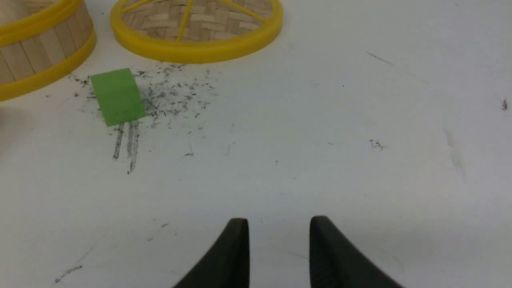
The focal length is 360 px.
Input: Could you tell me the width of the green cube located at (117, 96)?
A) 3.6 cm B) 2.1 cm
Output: A)
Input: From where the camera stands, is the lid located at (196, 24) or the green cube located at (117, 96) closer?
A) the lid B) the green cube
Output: B)
